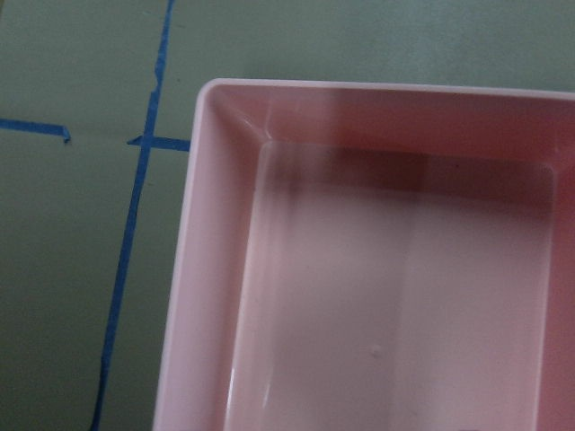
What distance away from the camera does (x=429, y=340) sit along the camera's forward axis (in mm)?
307

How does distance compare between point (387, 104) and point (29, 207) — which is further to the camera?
point (29, 207)

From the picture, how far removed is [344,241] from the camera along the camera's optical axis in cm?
32.6

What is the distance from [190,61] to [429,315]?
0.959 feet

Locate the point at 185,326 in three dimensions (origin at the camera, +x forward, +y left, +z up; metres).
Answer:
(0.264, 0.066, -0.071)

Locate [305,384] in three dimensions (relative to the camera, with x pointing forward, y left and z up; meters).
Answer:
(0.324, -0.013, -0.133)

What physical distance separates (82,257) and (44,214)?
5.9cm

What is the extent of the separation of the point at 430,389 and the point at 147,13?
0.399 m

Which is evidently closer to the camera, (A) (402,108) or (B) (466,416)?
(A) (402,108)

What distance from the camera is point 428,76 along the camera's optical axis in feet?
1.063

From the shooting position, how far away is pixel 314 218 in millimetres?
332

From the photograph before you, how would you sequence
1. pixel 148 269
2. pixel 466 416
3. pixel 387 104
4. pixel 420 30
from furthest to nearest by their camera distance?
pixel 148 269, pixel 420 30, pixel 466 416, pixel 387 104

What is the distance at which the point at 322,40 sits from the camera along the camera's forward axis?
13.60 inches

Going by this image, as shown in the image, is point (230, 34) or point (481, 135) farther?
point (230, 34)

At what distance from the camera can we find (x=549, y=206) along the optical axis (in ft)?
0.972

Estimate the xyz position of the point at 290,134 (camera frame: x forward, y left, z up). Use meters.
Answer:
(0.325, -0.002, 0.063)

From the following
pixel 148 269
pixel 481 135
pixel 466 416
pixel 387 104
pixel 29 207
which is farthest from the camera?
pixel 29 207

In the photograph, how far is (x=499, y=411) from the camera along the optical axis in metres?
0.292

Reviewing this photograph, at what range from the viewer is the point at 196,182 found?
0.840ft

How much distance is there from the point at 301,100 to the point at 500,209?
16.7cm

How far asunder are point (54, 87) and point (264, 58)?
21.0 centimetres

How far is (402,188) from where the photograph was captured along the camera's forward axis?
0.319m

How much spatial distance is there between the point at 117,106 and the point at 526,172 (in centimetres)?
34.7
